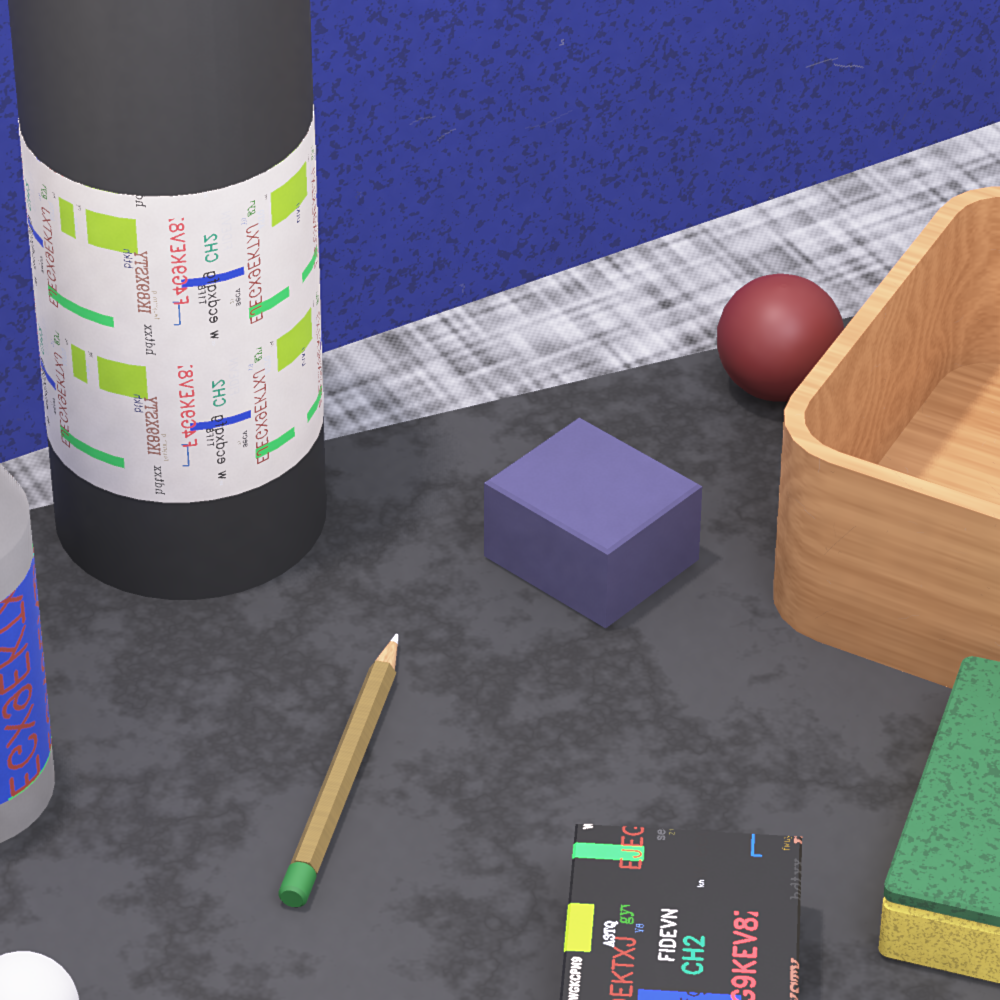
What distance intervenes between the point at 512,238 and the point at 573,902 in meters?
0.752

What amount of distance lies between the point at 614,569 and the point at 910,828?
0.476 ft

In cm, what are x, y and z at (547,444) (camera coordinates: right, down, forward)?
(1.5, -1.8, 123.6)

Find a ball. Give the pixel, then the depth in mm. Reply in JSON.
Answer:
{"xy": [776, 334], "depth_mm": 1276}

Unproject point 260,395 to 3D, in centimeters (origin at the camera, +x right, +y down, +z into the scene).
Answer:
(-7.3, -3.2, 118.5)

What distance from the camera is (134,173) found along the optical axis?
1123mm

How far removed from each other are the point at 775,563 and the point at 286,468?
15.6 centimetres

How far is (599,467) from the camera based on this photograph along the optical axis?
1.227 m

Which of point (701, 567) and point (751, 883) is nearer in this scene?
point (751, 883)

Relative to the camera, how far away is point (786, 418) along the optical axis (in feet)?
3.881

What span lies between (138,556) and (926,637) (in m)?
0.247

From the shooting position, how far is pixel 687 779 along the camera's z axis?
1.164 meters

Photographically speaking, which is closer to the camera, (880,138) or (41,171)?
(41,171)

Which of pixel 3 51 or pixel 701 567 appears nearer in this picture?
pixel 701 567

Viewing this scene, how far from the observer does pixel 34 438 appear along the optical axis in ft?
5.635

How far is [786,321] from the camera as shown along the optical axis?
127.6 centimetres

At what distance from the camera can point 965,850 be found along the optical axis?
1.100m

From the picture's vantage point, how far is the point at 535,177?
178.4 centimetres

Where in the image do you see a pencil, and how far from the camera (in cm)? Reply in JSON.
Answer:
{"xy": [339, 779], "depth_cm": 115.1}
